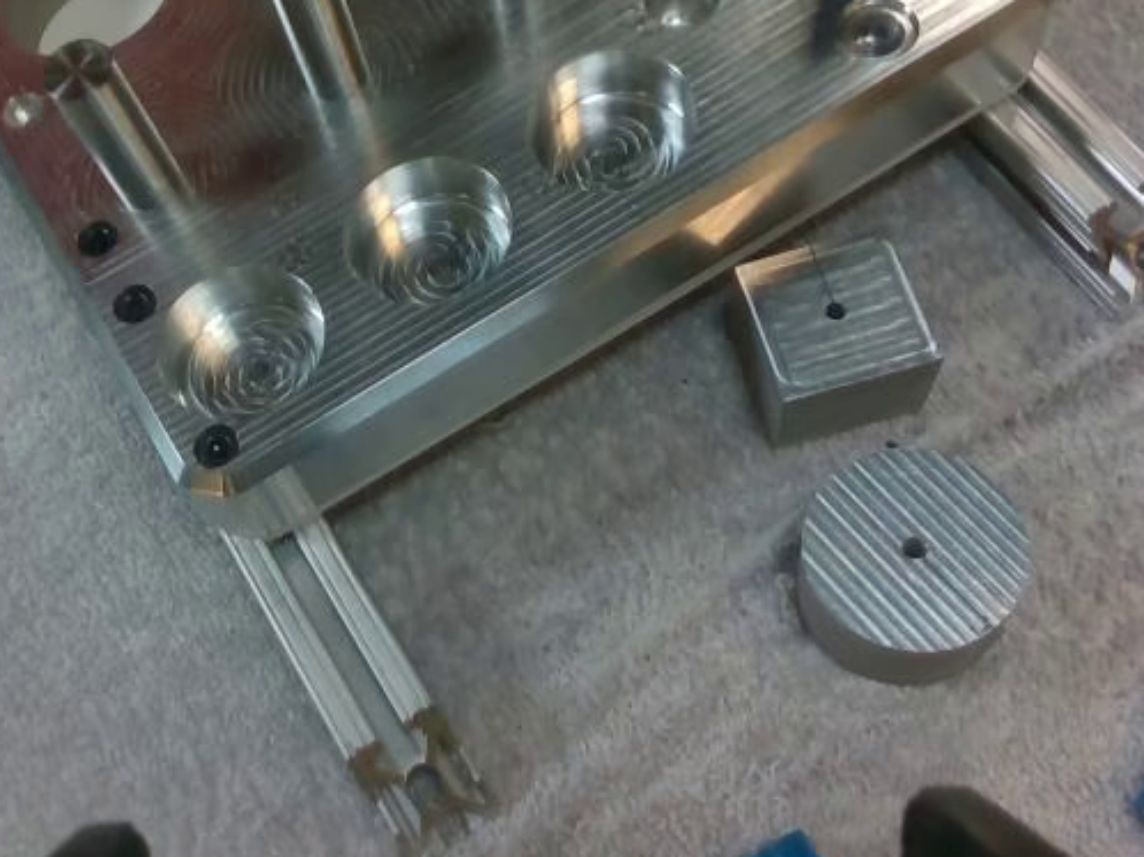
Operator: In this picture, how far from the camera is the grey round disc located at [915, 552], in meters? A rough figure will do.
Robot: 0.32 meters
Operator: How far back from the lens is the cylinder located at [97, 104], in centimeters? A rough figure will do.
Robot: 32 centimeters
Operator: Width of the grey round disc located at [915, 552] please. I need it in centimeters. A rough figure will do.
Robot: 5 centimeters
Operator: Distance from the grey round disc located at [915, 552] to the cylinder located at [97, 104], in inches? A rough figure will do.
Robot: 8 inches
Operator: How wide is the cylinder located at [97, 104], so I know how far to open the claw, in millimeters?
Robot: 16 millimeters
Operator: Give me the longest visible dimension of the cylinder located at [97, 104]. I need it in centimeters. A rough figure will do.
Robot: 5 centimeters
